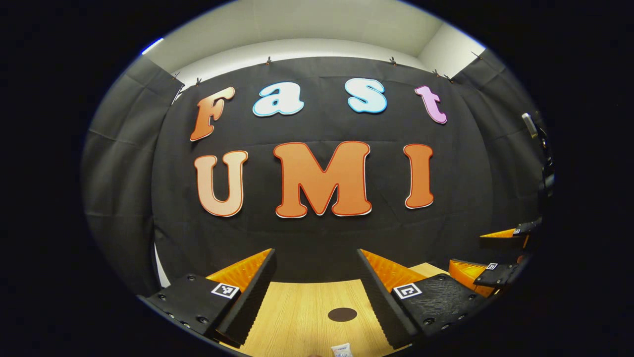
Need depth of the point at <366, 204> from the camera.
55.2 cm
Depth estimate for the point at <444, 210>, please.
49.9 cm
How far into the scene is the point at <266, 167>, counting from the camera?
55.5 cm
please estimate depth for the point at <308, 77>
58.1 cm
